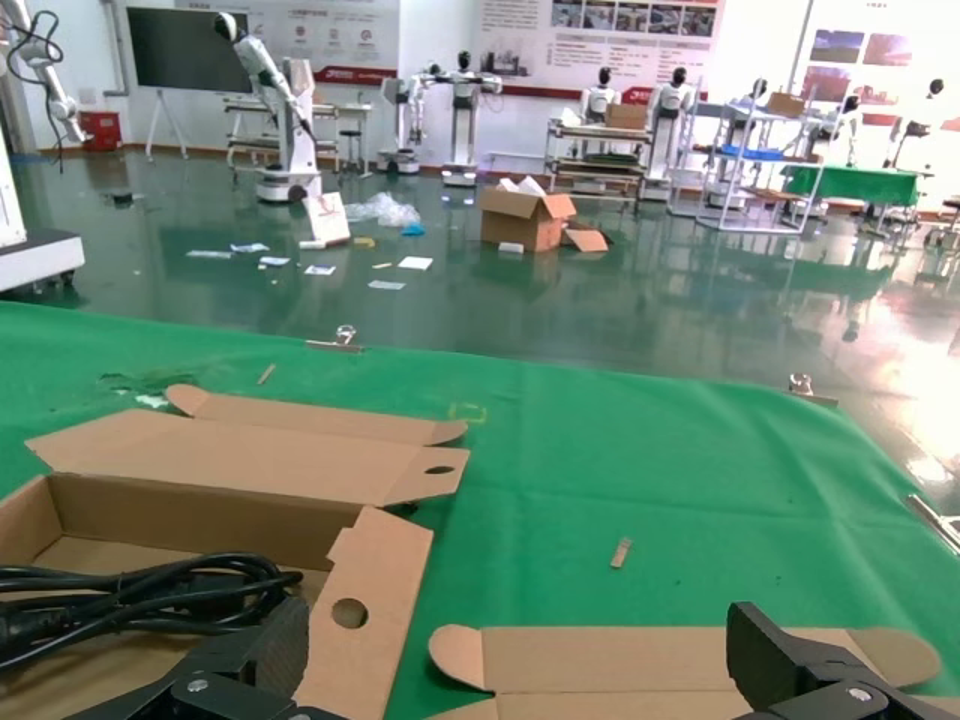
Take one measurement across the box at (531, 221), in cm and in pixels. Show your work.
Real size ≈ 58.5 cm
Opposite edges: (482, 217), (561, 224)
Apparent size = √((561 - 482)² + (224 - 217)²) = 79 px
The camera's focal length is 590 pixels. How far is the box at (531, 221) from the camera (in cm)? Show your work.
Depth = focal length × real size / apparent size = 590 × 58.5 / 79 = 436.9 cm
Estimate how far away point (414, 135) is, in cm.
610.6
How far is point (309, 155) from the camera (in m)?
5.248
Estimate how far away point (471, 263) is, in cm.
398.0
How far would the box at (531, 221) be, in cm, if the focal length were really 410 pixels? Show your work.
Depth = focal length × real size / apparent size = 410 × 58.5 / 79 = 303.6 cm
